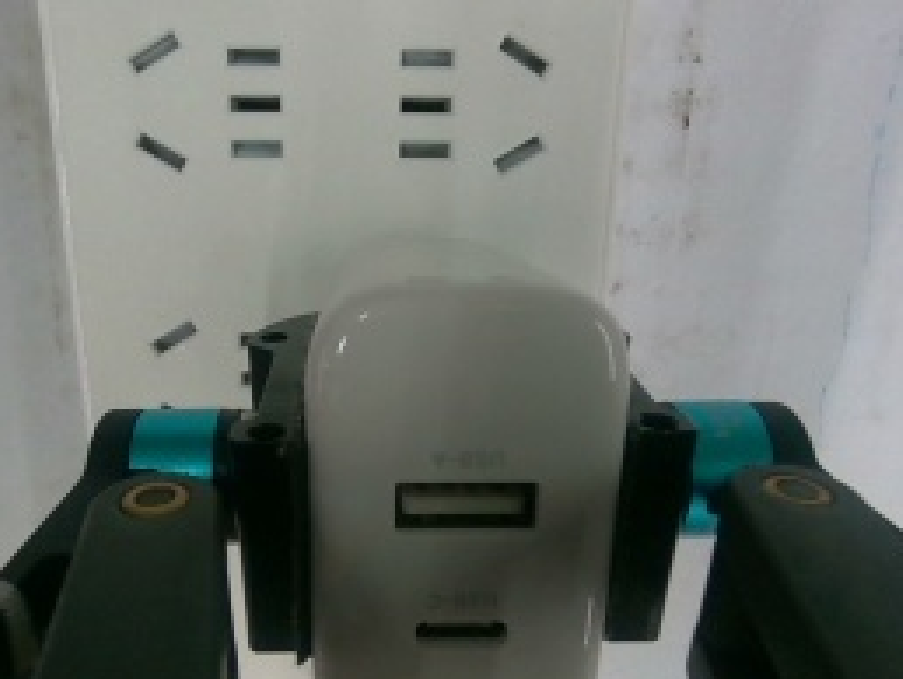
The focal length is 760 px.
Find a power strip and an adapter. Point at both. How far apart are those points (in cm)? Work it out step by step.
Power strip: at (285, 131), depth ~ 11.3 cm
Adapter: at (467, 379), depth ~ 7.7 cm
Difference in the image plane ~ 4.5 cm
Depth difference = 11.3 - 7.7 = 3.6 cm
Distance = sqrt(difference in the image plane**2 + depth difference**2) = sqrt(4.5**2 + 3.6**2) = 5.8 cm
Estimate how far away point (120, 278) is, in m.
0.120
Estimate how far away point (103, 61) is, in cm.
11.0
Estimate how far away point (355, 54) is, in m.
0.110
